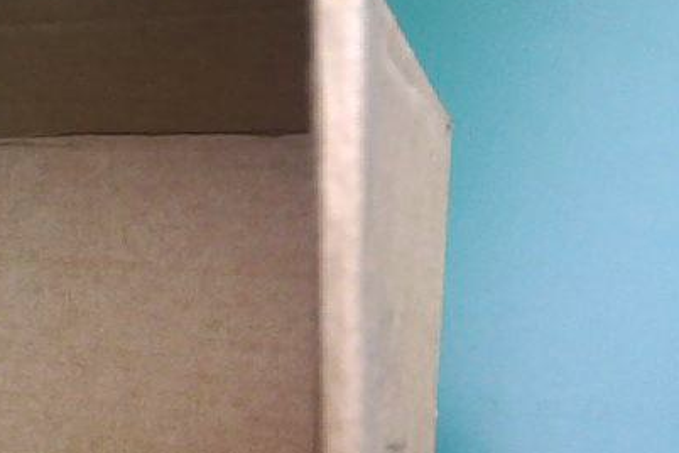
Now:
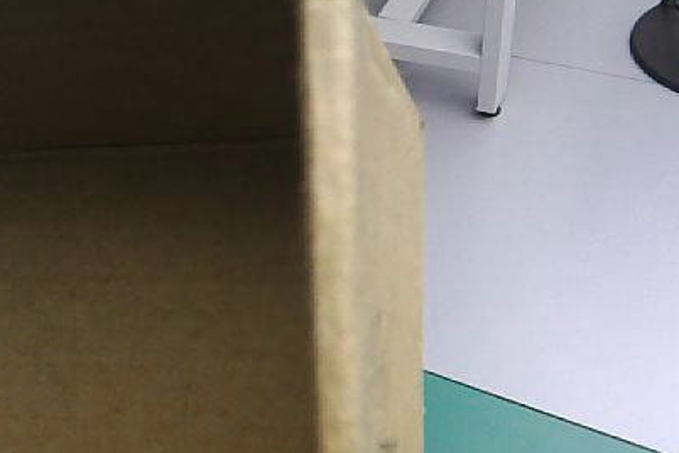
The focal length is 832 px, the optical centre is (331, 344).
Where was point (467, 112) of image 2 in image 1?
out of view
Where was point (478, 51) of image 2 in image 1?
out of view
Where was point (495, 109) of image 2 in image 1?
out of view
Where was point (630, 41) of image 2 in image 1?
out of view
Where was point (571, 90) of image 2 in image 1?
out of view
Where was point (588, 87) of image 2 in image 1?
out of view
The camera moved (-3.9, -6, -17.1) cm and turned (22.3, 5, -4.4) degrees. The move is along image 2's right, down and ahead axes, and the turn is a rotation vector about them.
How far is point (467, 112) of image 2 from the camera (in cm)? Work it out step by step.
Match in image 1: out of view, so can't triangulate
Depth ≈ 208.6 cm
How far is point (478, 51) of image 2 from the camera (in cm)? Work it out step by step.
Match in image 1: out of view, so can't triangulate
Depth ≈ 196.5 cm
